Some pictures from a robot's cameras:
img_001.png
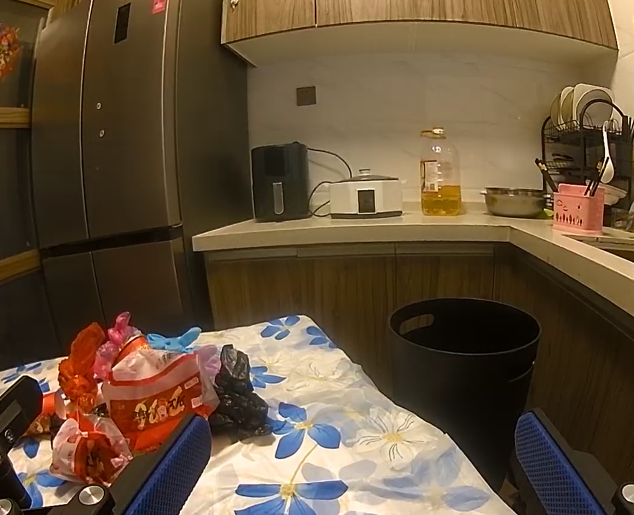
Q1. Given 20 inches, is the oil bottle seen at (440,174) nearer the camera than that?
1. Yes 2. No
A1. 2

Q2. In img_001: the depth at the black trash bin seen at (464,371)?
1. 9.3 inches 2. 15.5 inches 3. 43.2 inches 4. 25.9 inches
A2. 2

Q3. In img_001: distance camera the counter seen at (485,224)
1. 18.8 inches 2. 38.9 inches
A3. 2

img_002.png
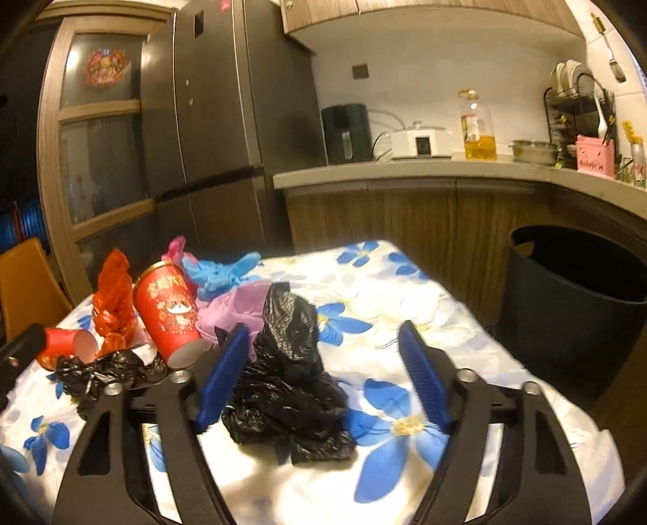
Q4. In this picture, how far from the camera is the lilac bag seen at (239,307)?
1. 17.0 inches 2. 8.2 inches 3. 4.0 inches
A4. 2

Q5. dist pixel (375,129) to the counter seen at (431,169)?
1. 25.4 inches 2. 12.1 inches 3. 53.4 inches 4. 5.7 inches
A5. 1

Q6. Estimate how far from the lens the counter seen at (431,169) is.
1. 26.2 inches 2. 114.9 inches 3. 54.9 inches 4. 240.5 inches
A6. 1

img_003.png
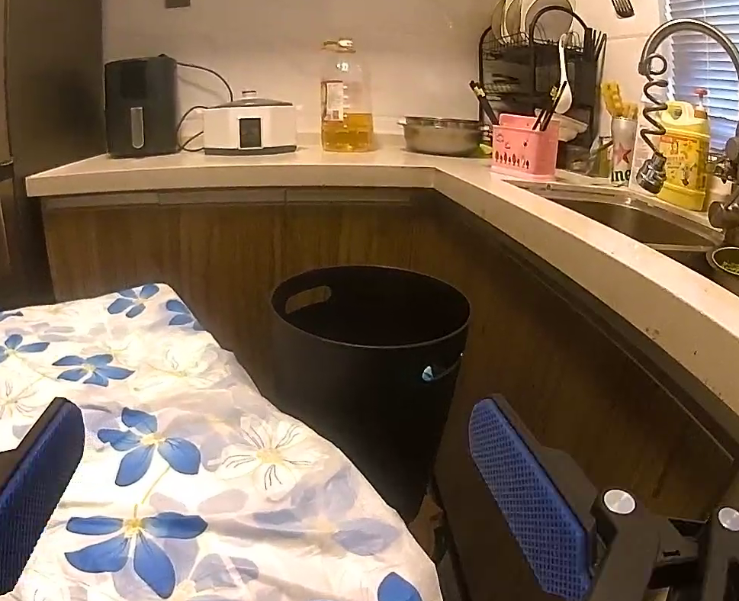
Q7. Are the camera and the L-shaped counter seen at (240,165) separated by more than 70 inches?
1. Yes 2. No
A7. 2

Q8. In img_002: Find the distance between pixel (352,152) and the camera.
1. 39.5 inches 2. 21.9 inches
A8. 1

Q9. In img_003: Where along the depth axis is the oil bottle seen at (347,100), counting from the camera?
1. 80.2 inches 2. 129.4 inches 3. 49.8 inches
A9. 3

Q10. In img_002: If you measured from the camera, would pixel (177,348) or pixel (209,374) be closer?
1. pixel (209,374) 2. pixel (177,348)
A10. 1

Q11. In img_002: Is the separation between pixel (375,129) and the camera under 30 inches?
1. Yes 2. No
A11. 2

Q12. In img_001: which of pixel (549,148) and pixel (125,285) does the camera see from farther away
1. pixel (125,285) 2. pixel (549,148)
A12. 2

